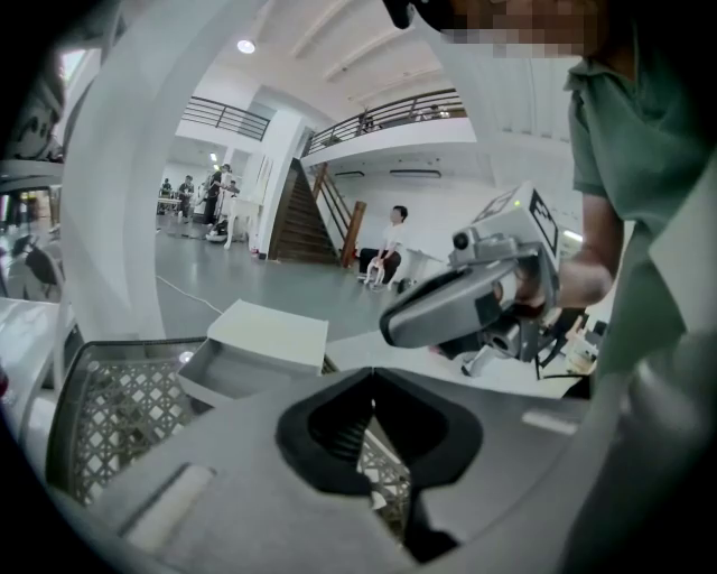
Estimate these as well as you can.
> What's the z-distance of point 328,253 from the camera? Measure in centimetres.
That's 342.1 centimetres.
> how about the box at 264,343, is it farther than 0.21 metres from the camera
Yes
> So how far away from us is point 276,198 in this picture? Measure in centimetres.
Approximately 208.2 centimetres.
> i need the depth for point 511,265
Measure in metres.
Its depth is about 0.104 metres.
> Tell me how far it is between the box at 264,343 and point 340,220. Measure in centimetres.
Around 384.0 centimetres, point to point.
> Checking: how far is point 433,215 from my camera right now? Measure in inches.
The depth is 123.4 inches.
